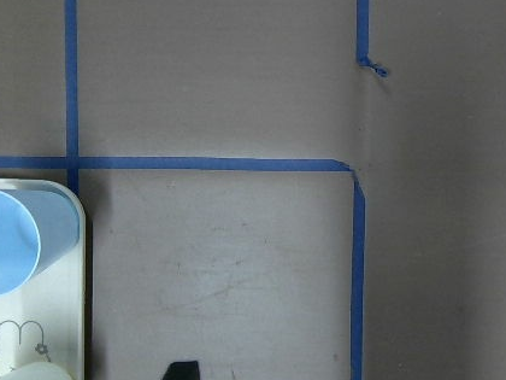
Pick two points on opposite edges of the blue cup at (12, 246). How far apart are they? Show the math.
Real span ≈ 7.5 cm
Endpoints: (12, 190), (12, 290)
Span in pixels = 290 − 190 = 100 px
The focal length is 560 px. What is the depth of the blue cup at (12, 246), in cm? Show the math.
Distance from the camera = focal length × real span ÷ span in pixels = 560 × 7.5 ÷ 100 = 42.0 cm
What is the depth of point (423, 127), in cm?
46.0
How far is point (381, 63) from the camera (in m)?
0.457
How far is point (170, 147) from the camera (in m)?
0.465
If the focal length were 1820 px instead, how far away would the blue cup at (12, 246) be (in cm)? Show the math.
Distance from the camera = focal length × real span ÷ span in pixels = 1820 × 7.5 ÷ 100 = 136.5 cm
